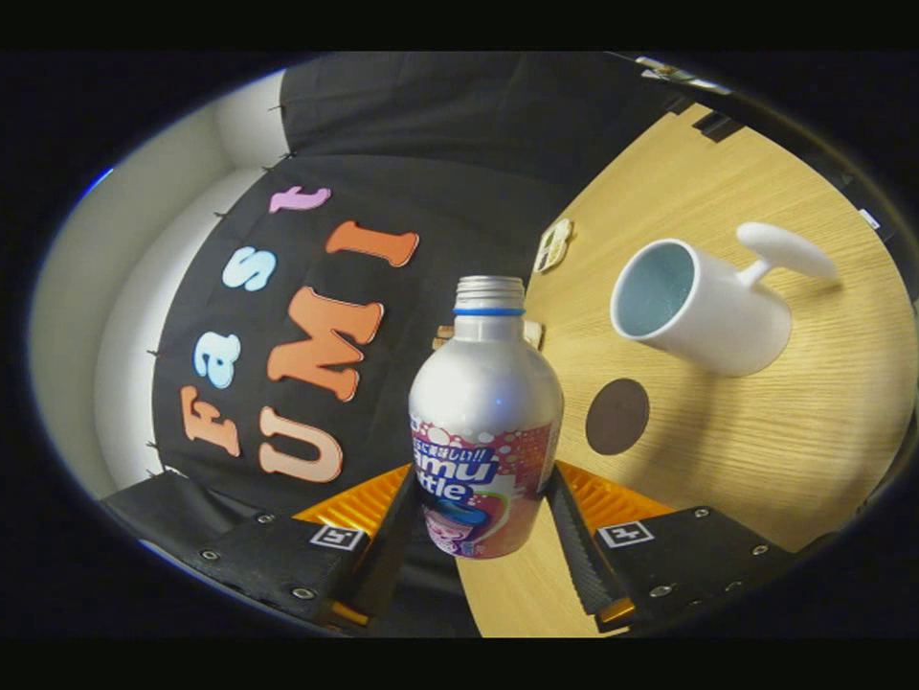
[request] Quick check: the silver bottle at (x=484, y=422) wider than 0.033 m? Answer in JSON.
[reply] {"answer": true}
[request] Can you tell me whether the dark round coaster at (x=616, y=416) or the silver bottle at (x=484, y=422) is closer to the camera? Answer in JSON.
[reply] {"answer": "silver bottle"}
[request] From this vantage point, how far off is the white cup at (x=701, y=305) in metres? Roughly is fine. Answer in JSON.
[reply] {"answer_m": 0.11}
